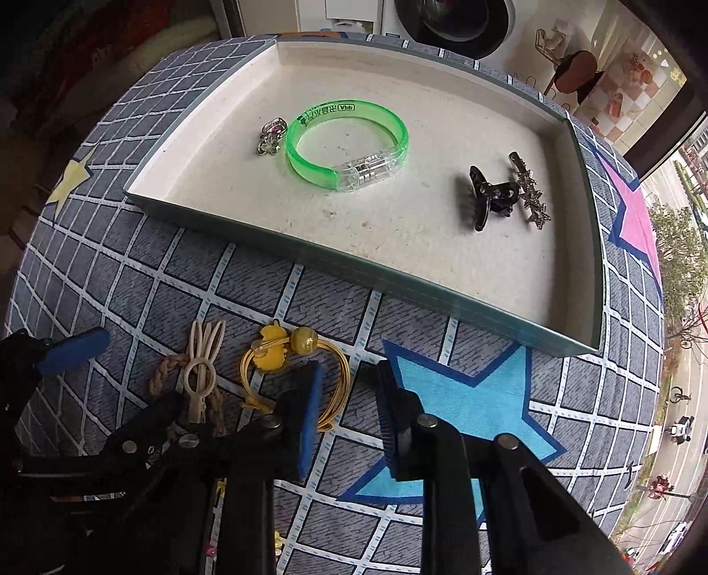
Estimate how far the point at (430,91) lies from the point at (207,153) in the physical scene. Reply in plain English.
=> The straight-line distance between the point at (207,153) and the point at (430,91) is 193 mm.
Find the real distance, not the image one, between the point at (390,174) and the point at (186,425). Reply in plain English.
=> The 3D distance between the point at (390,174) and the point at (186,425) comes to 181 mm.
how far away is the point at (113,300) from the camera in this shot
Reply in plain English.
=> The range from the camera to the point at (113,300) is 136 mm.
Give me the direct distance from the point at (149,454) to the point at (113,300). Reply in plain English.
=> The Euclidean distance from the point at (149,454) to the point at (113,300) measures 113 mm.
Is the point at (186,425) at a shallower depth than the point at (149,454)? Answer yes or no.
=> no
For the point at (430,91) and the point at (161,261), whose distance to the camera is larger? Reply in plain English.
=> Of the two, the point at (430,91) and the point at (161,261), the farther is the point at (430,91).
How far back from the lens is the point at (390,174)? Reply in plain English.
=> In this image, the depth of the point at (390,174) is roughly 149 mm.
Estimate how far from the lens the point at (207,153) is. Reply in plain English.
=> The camera sees the point at (207,153) at a depth of 161 mm.
